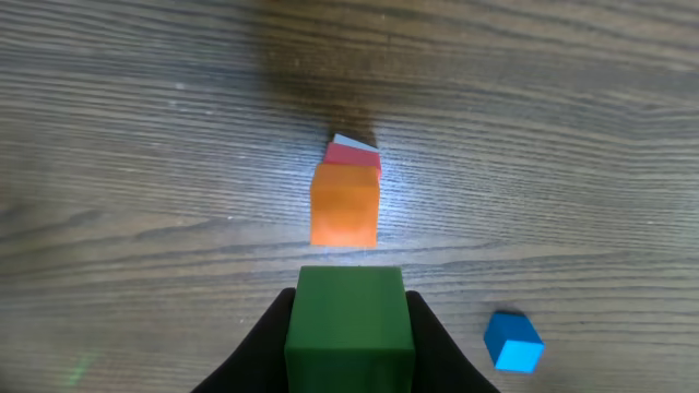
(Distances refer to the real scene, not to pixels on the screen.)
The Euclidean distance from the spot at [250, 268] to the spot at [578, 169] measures 21 cm.
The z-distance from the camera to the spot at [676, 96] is 19 cm.
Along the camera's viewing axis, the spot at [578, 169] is 21 cm out.
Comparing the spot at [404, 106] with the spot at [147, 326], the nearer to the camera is the spot at [404, 106].
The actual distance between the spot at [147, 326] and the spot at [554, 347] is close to 30 cm.
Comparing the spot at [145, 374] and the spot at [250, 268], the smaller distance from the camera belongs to the spot at [250, 268].
